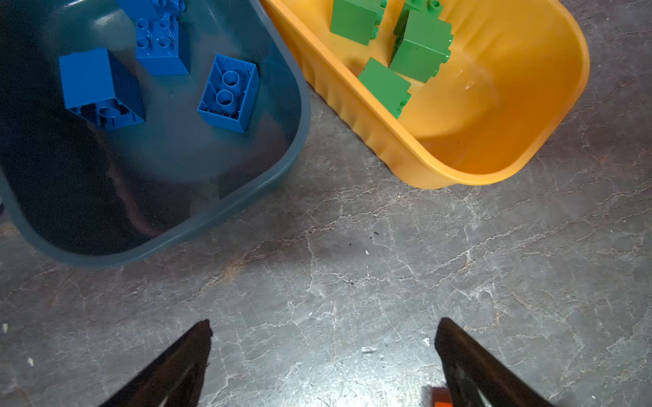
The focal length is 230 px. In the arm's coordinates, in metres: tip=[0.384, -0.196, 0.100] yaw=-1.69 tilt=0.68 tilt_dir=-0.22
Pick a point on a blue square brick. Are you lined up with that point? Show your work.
Blue square brick: pixel (225, 108)
Where the gripper would land if lowered vertically: (312, 295)
Offset right in the image: about -0.068 m
Offset up in the image: about 0.134 m
Image right, in the arm's axes = (cos(yaw), sin(yaw)) = (cos(-1.69), sin(-1.69)) = (-0.119, -0.993)
Image up, in the arm's axes = (-sin(yaw), cos(yaw)) = (0.993, -0.119)
Move = offset right * image right + offset up * image up = -0.068 * (-0.119, -0.993) + 0.134 * (0.993, -0.119) = (0.141, 0.052) m
Target = tip + move = (0.384, -0.196) + (0.141, 0.052) = (0.525, -0.144) m
Length of the move = sqrt(0.141^2 + 0.052^2) = 0.150 m
Lined up (within 0.02 m)? 0.150 >= 0.02, so no
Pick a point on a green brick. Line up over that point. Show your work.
Green brick: pixel (388, 86)
Where the gripper would land if lowered vertically: (312, 295)
Offset right in the image: about 0.058 m
Offset up in the image: about 0.149 m
Image right, in the arm's axes = (cos(yaw), sin(yaw)) = (cos(-1.69), sin(-1.69)) = (-0.119, -0.993)
Image up, in the arm's axes = (-sin(yaw), cos(yaw)) = (0.993, -0.119)
Move = offset right * image right + offset up * image up = 0.058 * (-0.119, -0.993) + 0.149 * (0.993, -0.119) = (0.141, -0.075) m
Target = tip + move = (0.384, -0.196) + (0.141, -0.075) = (0.525, -0.271) m
Length of the move = sqrt(0.141^2 + (-0.075)^2) = 0.160 m
Lined up before the move (within 0.02 m)? 0.160 >= 0.02, so no
